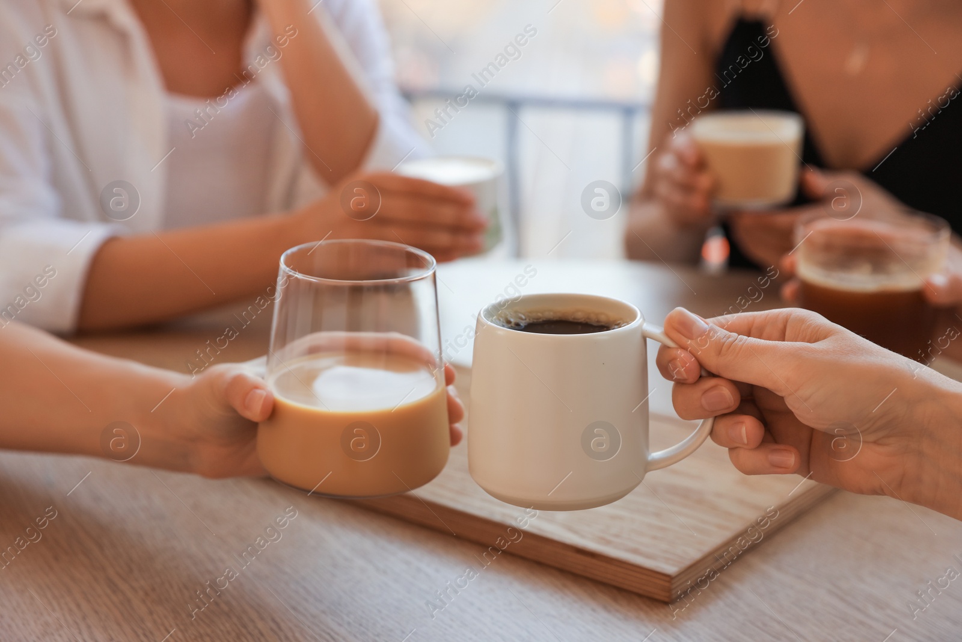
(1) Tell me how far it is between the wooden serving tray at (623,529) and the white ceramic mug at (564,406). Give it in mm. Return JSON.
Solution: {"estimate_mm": 107}
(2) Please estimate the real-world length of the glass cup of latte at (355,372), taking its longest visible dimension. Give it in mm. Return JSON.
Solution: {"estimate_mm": 118}
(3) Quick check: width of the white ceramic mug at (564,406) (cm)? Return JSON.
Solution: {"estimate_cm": 9.3}
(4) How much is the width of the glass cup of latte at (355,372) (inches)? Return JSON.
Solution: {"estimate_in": 3.2}
